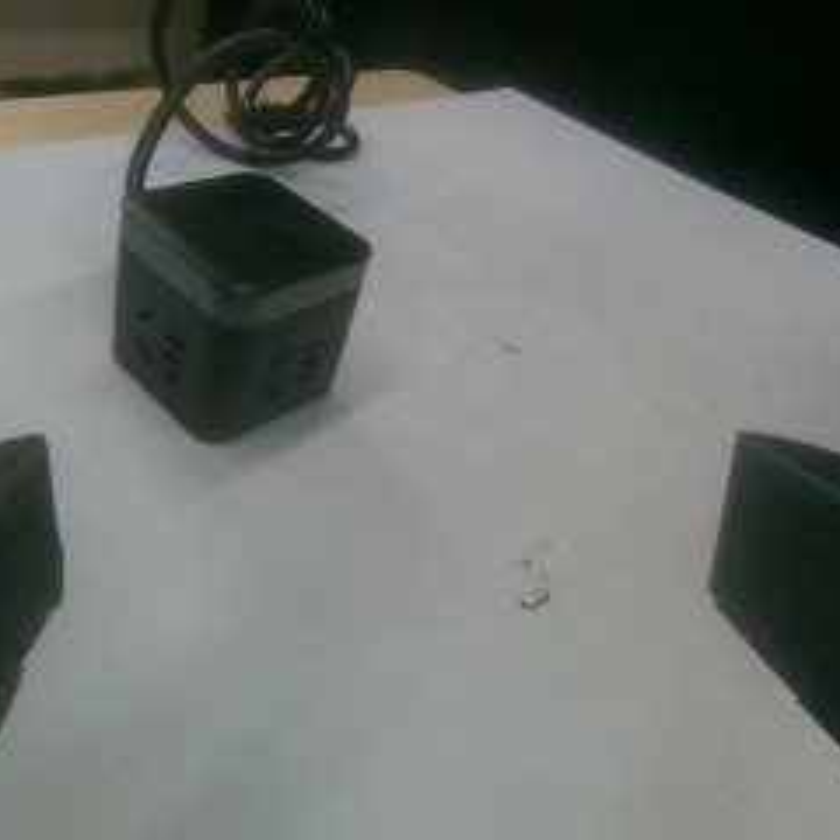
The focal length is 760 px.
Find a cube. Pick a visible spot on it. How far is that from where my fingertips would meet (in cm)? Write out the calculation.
Where the fingertips would meet: at (376, 471), depth: about 11.4 cm
Cube: at (243, 306), depth: about 20.4 cm
Ahead = object depth - fingertip depth = 20.4 - 11.4 = 9.0 cm
Right of the fingertips: about -2.8 cm
Down from the fingertips: about -3.8 cm
Straight-line distance = sqrt(ahead^2 + right^2 + down^2) = sqrt(9.0^2 + (-2.8)^2 + (-3.8)^2) = 10.2 cm
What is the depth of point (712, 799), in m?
0.184
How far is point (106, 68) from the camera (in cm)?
159.6
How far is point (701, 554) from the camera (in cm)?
24.9
